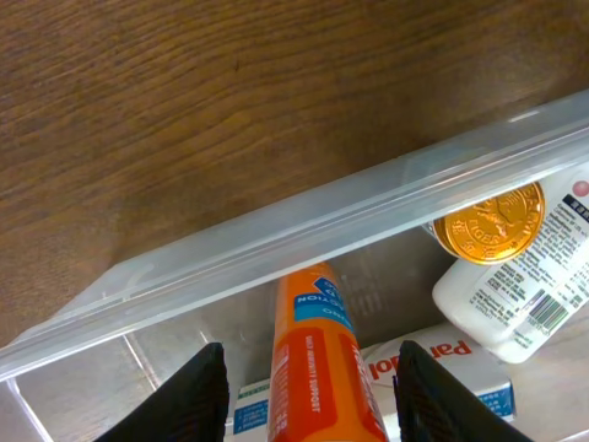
[request] Lateral offset direction of the flat white box @ (470, 365) relative to the TCP: left or right? Tell me briefly.
[reply] Confirmed: right.
[request] The gold embossed cap @ (488, 227) — how much sideways and how much up or down to line up? Reply in plain English.
[reply] 6.5 centimetres to the right and 0.5 centimetres up, then it's aligned.
[request] How far ahead along the tool axis is the gold embossed cap @ (488, 227) from the TCP? Tell me briefly.
[reply] 6.1 centimetres from the fingertips.
[request] For alignment with the white bottle @ (547, 276), is a rightward move of the end effector required?
[reply] yes
